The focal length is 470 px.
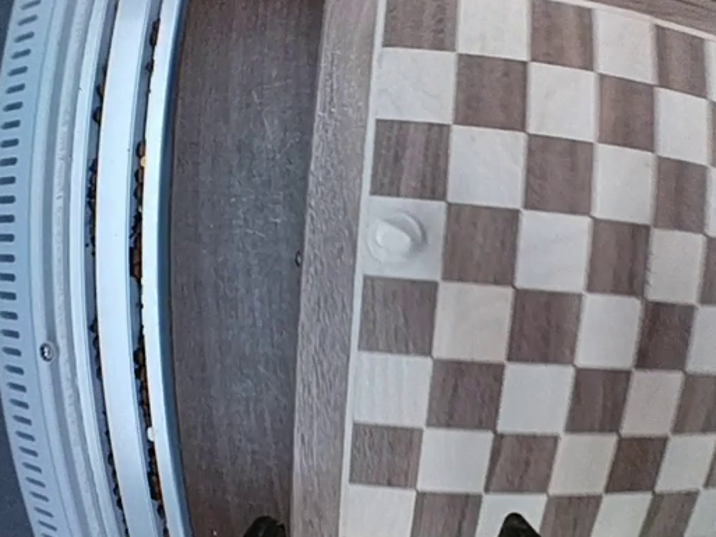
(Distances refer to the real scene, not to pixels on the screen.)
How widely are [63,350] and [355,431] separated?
0.543 feet

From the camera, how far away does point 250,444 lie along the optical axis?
0.725ft

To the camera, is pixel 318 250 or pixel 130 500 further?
pixel 130 500

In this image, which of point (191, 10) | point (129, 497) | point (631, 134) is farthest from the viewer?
point (129, 497)

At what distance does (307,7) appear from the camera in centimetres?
20.1

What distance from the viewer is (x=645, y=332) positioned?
6.77 inches

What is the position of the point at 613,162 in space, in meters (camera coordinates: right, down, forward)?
(0.102, -0.044, 0.169)

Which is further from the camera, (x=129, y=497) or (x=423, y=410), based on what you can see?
(x=129, y=497)

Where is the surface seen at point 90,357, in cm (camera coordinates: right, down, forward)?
(-14.6, 4.7, 22.7)

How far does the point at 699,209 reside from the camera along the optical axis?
0.541ft

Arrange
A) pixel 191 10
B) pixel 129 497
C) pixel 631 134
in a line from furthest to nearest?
pixel 129 497 > pixel 191 10 > pixel 631 134

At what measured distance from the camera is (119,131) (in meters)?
0.214

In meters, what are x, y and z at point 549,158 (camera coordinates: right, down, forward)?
(0.074, -0.044, 0.172)

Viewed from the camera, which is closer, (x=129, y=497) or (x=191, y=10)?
(x=191, y=10)

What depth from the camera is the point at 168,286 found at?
220 mm

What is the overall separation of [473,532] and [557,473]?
1.84 inches

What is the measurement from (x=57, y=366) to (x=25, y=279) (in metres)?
0.052

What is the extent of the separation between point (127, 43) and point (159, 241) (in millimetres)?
108

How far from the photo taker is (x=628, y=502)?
6.99 inches

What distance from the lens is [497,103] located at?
0.566ft

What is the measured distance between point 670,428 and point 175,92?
0.283 metres

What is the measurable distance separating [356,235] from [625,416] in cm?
13.9

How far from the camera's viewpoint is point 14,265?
223 mm
